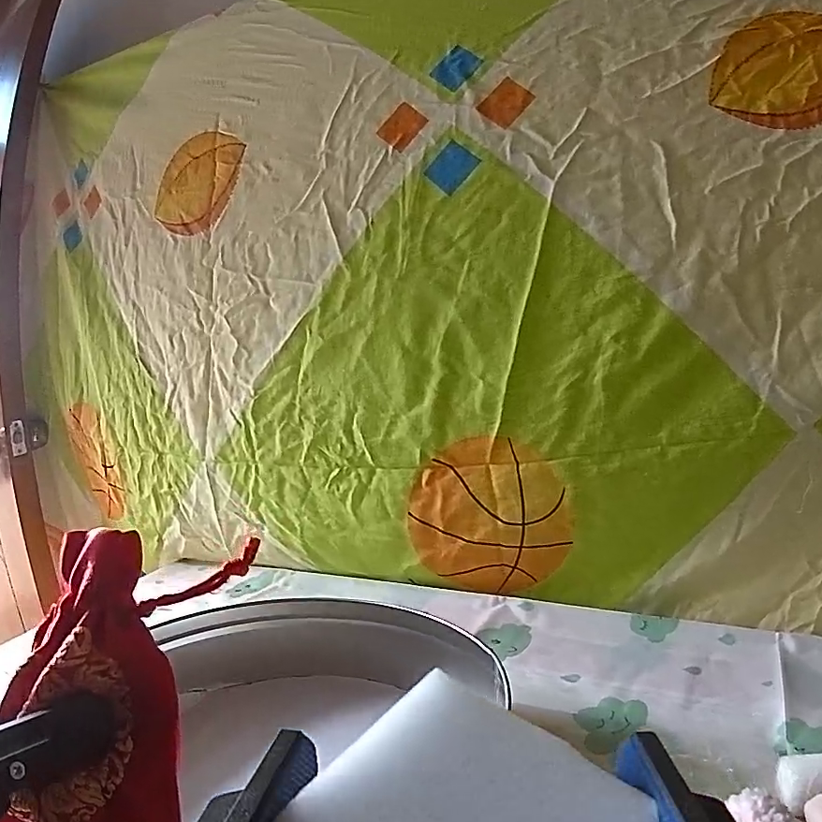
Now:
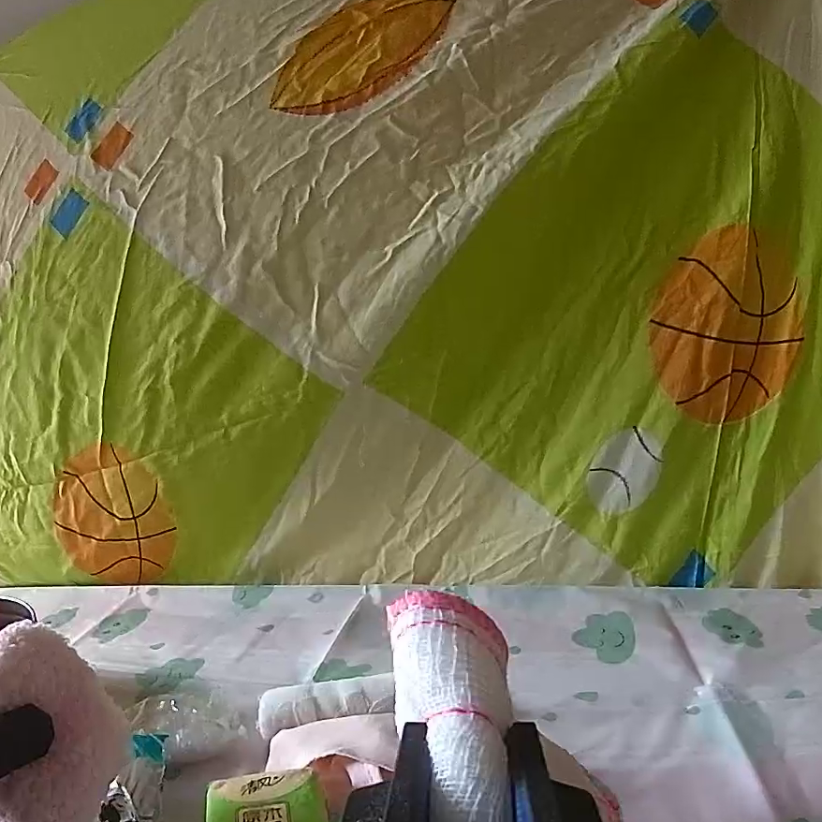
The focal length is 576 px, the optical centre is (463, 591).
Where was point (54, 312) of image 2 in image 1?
[435, 275]
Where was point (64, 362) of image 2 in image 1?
[449, 335]
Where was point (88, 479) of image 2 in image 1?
[468, 473]
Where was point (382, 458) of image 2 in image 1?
[815, 505]
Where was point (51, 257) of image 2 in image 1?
[429, 213]
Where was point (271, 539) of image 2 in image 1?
[680, 570]
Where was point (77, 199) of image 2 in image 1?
[462, 153]
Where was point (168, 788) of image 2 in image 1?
out of view
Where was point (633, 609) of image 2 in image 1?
out of view
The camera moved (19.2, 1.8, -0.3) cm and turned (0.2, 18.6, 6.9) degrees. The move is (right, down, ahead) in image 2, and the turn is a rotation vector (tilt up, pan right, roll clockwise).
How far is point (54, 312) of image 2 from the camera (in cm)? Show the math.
Match in image 1: (435, 275)
Lens distortion: too large to triangulate
Depth by eye ~ 37.8 cm
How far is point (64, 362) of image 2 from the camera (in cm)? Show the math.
Match in image 1: (449, 335)
Lens distortion: too large to triangulate
Depth by eye ~ 39.7 cm
